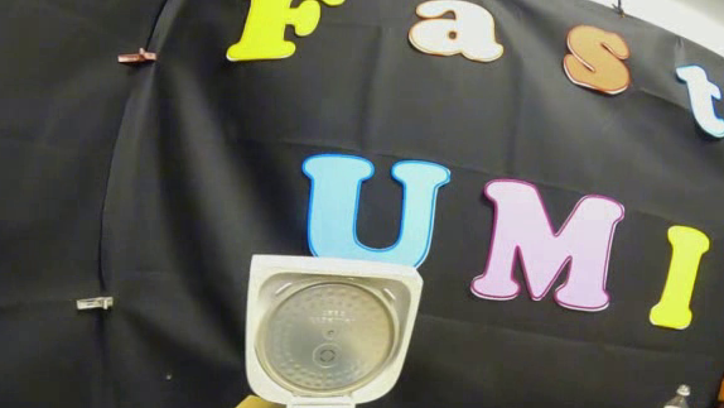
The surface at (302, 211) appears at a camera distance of 931 millimeters.
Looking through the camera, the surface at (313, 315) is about 534 millimeters away.
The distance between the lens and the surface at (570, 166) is 886 millimeters.
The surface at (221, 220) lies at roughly 933 millimeters from the camera.
